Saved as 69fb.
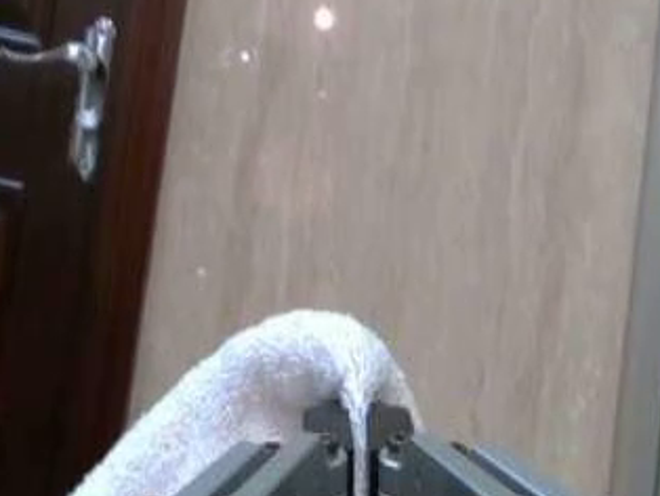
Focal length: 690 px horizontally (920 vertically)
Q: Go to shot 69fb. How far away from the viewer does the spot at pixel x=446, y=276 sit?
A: 0.765 m
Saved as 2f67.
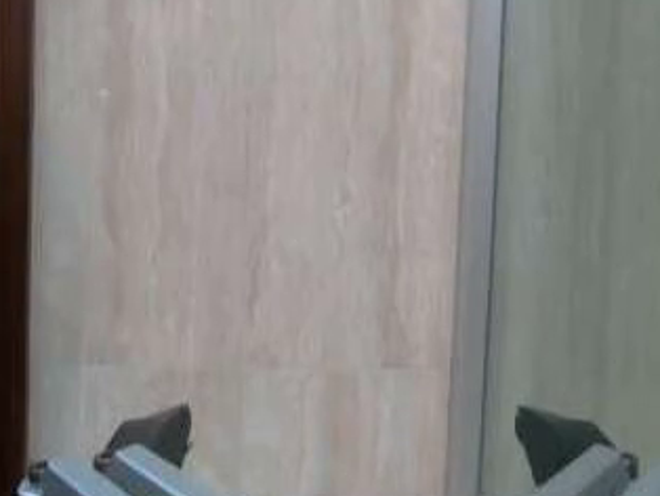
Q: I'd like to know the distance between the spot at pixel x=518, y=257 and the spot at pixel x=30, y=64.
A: 0.590 m
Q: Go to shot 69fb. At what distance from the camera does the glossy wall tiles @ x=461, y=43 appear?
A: 0.768 m
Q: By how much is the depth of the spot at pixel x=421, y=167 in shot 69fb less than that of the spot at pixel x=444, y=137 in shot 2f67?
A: 0.132 m
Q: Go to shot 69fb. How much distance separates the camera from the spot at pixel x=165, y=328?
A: 0.747 m
